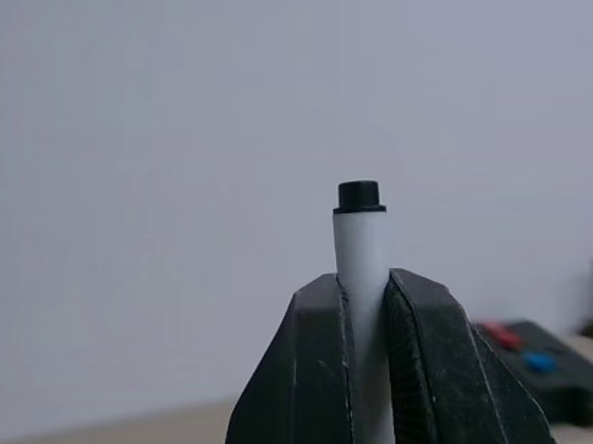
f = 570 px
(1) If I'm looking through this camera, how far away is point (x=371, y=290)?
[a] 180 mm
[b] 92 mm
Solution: b
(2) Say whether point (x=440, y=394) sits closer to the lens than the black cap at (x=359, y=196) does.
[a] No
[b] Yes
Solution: b
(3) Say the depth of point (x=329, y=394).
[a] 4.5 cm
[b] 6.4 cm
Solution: b
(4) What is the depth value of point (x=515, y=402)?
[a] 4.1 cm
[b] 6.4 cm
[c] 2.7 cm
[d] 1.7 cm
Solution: b
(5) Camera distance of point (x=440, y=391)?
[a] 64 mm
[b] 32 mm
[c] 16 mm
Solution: a
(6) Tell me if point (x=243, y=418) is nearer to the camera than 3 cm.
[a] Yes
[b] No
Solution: b
